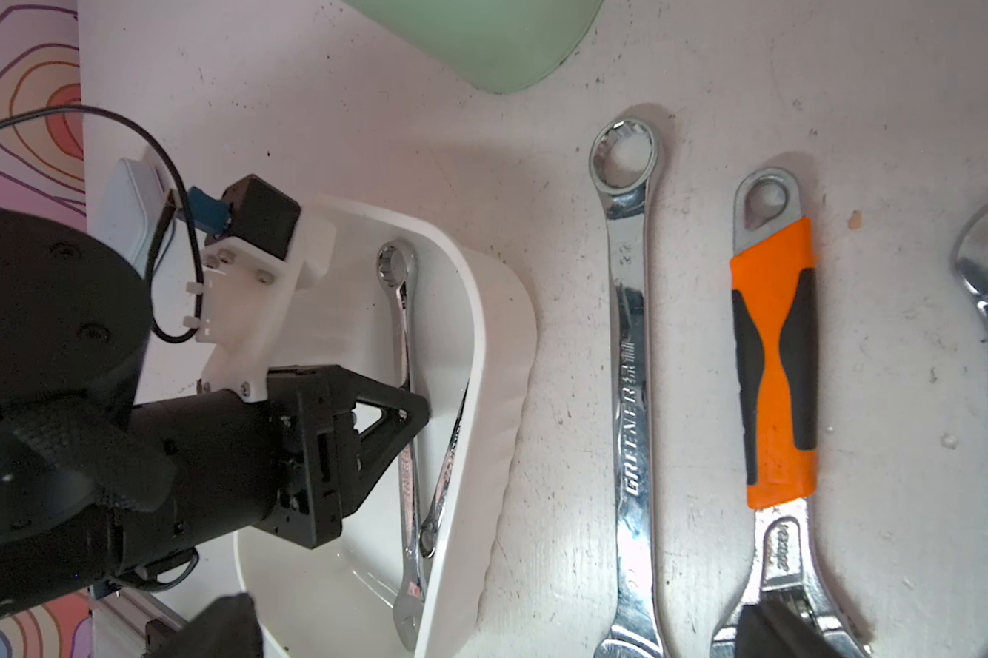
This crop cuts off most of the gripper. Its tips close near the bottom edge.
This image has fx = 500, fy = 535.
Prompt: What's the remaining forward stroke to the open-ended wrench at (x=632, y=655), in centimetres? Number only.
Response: 8.6

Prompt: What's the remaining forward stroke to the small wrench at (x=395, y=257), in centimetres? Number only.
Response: 23.7

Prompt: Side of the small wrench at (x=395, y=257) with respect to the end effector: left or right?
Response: left

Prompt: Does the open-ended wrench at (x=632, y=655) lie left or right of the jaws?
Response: right

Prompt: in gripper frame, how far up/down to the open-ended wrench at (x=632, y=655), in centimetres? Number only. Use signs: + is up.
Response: -13.8

